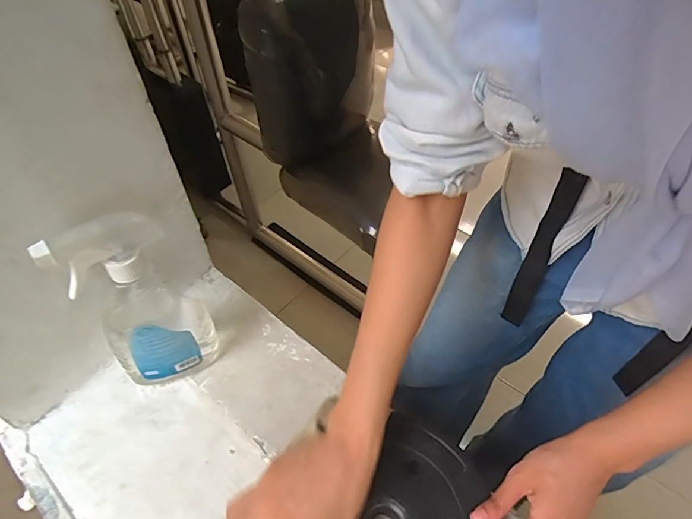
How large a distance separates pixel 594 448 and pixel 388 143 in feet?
0.94

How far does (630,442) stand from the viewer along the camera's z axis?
0.33 meters

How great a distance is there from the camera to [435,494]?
1.231ft

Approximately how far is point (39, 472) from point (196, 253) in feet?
0.90

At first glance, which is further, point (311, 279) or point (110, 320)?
point (311, 279)

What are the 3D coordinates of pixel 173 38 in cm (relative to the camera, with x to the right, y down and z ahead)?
(-76.1, -97.7, 192.7)

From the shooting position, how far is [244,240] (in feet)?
5.08

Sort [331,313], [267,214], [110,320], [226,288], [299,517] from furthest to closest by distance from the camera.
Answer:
[267,214]
[331,313]
[226,288]
[110,320]
[299,517]

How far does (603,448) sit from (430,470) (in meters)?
0.14

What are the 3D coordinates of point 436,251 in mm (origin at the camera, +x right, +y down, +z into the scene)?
(75, -7, 361)

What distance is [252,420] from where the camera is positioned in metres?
0.46

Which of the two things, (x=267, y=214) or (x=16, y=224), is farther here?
(x=267, y=214)

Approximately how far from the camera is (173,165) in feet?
1.52

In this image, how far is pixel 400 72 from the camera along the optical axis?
293mm

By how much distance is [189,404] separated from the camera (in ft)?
1.55

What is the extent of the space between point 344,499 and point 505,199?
36.1 centimetres

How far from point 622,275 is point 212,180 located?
1.52 meters

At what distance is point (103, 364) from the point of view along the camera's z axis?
49.5 cm

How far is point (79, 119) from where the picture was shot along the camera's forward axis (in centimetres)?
36.5

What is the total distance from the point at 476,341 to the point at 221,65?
0.97 metres

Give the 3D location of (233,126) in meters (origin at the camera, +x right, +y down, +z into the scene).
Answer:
(-0.304, -0.359, 1.180)

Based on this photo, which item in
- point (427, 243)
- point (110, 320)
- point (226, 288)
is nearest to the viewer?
point (427, 243)

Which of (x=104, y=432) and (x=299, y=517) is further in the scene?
(x=104, y=432)
